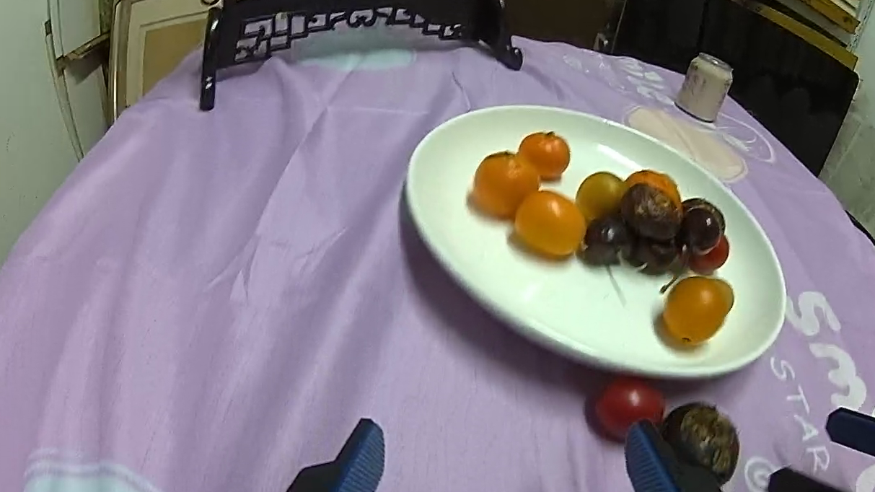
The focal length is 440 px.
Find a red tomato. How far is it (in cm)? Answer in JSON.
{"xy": [625, 404], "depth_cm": 18.4}
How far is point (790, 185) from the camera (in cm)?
45.4
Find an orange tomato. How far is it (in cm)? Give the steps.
Pixel: (504, 179)
Opposite edges: (479, 209), (524, 159)
Size in pixels = sqrt((524 - 479)^2 + (209 - 159)^2) = 67 px
True size ≈ 4.1 cm
Depth = focal length * true size / size in pixels = 440 * 4.1 / 67 = 26.9 cm
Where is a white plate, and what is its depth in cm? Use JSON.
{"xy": [596, 316], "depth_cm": 23.6}
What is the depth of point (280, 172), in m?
0.27
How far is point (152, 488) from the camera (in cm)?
12.7
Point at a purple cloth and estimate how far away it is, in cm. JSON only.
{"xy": [228, 290], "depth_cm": 20.1}
